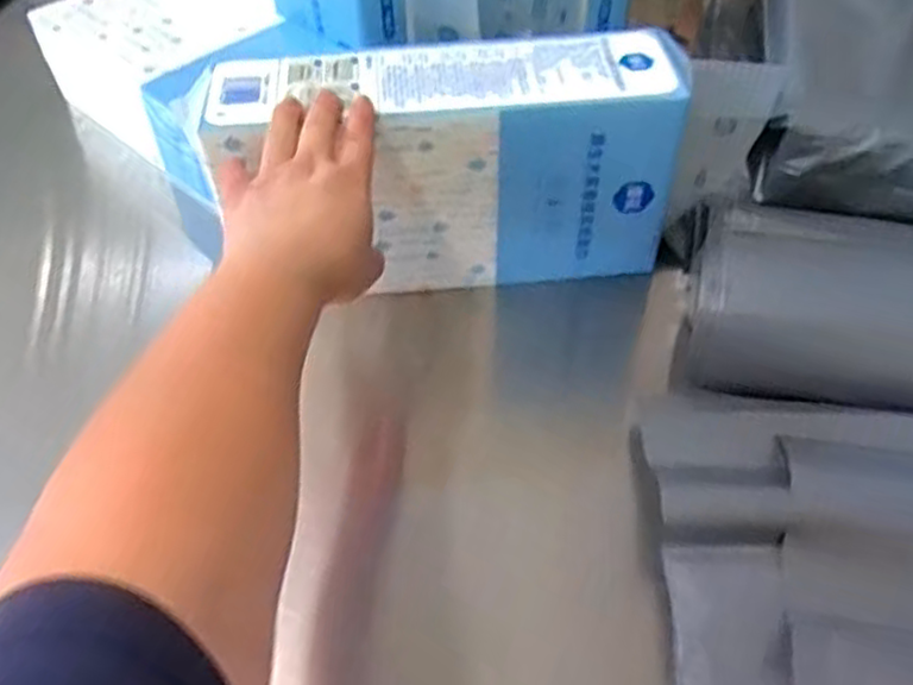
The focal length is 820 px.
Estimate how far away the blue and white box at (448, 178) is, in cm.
60.5
